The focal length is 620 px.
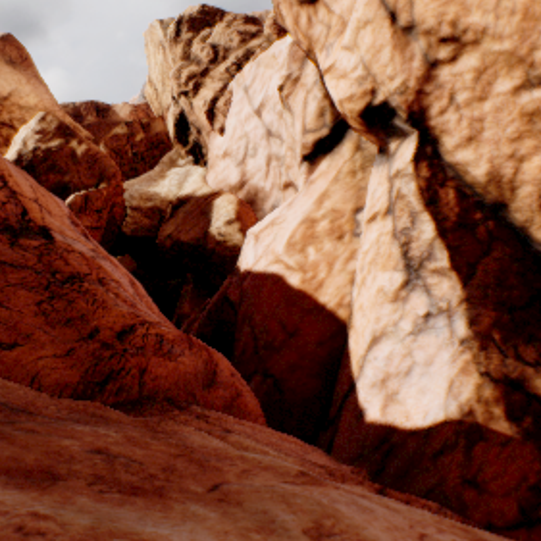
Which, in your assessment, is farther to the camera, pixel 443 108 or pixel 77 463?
pixel 443 108

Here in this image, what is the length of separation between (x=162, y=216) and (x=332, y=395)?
3001cm

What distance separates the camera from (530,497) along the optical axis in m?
13.6

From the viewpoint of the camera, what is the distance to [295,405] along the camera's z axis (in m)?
19.6

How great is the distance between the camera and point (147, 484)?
6278mm

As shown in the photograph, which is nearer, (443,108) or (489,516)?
(489,516)

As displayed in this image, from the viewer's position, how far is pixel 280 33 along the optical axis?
4421cm

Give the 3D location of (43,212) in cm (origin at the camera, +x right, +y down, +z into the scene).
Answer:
(-850, -215, 2162)

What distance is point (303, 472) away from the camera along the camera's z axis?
832 cm

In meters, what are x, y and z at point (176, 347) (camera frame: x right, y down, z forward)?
(-2.53, 1.95, 15.85)

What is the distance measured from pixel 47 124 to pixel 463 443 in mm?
35808

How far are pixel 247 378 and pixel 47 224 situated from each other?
29.0 ft

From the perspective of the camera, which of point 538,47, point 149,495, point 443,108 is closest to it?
point 149,495

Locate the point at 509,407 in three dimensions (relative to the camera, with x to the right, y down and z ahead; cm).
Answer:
(479, 281, 1475)

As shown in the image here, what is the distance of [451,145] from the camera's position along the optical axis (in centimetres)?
1683

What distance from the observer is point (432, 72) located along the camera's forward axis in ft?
54.2

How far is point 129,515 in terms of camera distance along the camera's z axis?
5.34 m

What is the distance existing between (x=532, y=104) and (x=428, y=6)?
346 centimetres

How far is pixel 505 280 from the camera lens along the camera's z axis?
16221 millimetres

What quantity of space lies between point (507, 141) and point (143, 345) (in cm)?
994

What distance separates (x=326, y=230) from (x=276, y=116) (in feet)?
64.4

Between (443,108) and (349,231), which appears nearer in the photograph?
(443,108)

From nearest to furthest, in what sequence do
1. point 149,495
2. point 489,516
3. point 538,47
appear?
point 149,495, point 489,516, point 538,47
